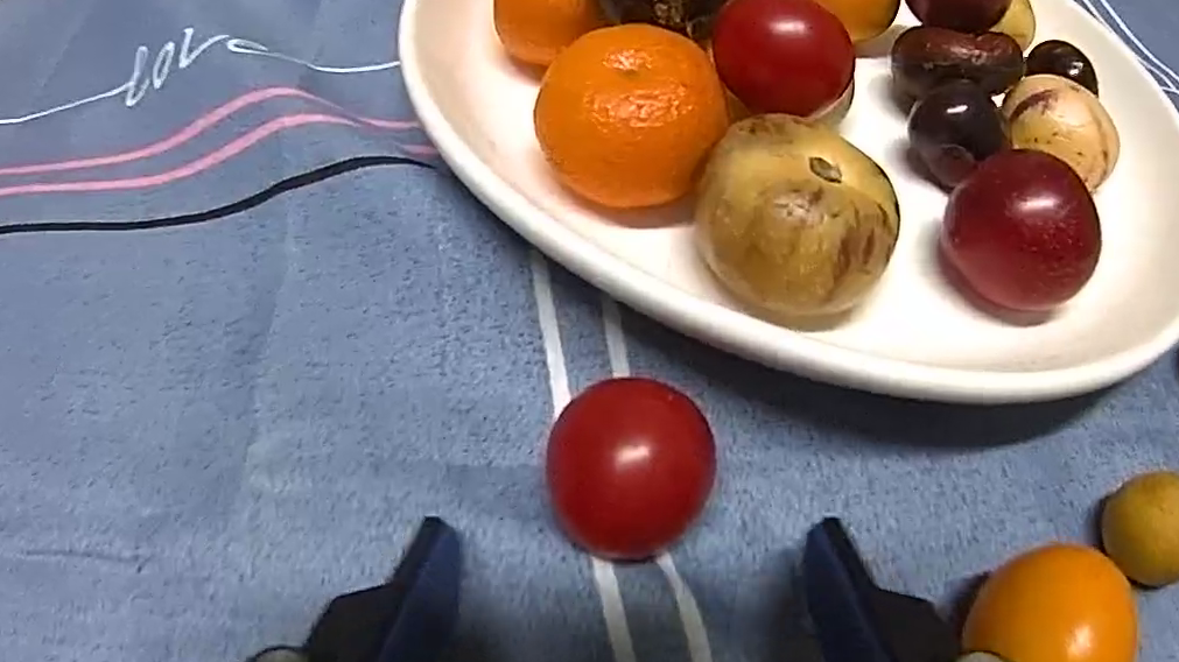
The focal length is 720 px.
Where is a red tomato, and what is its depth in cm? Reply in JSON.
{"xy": [630, 466], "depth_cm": 11.5}
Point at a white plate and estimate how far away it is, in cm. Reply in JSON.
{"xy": [1143, 330], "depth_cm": 13.5}
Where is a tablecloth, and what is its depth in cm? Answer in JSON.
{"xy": [105, 423], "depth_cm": 13.0}
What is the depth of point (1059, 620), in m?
0.098
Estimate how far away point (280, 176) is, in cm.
16.9
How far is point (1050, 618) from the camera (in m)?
0.099
